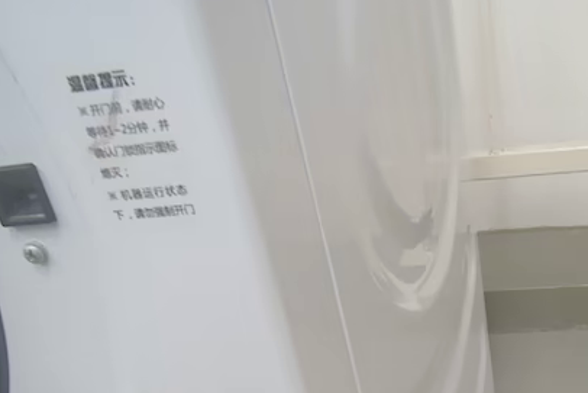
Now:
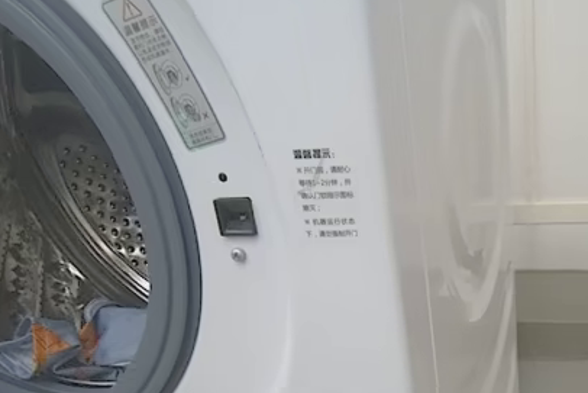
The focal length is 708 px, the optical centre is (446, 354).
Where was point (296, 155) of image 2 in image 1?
[74, 87]
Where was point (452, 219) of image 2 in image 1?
[370, 177]
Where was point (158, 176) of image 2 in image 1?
out of view
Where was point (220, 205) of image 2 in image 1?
out of view
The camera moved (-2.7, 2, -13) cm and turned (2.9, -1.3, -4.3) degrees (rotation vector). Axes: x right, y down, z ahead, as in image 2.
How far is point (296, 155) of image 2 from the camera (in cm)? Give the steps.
Same point in image 1: (74, 87)
Lens distortion: small
Corrected for the turn = (74, 87) rotated by (-2.9, 1.3, 4.3) degrees = (120, 104)
Parallax in x = 120 - 296 = -176 px
Pixels from centre = 120 - 446 = -326 px
Depth = (focal length × move right - pixels from centre × move ahead) / parallax = (708 × (-2.7) - (-326) × (-13)) / (-176) = (-1911.6 - 4238) / (-176) = -6149.6 / (-176) = 34.9 cm
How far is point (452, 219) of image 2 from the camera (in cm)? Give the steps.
Same point in image 1: (370, 177)
Lens distortion: small
Corrected for the turn = (370, 177) rotated by (-2.9, 1.3, 4.3) degrees = (399, 210)
Parallax in x = 399 - 452 = -53 px
Pixels from centre = 399 - 446 = -47 px
Depth = (focal length × move right - pixels from centre × move ahead) / parallax = (708 × (-2.7) - (-47) × (-13)) / (-53) = (-1911.6 - 611) / (-53) = -2522.6 / (-53) = 47.6 cm
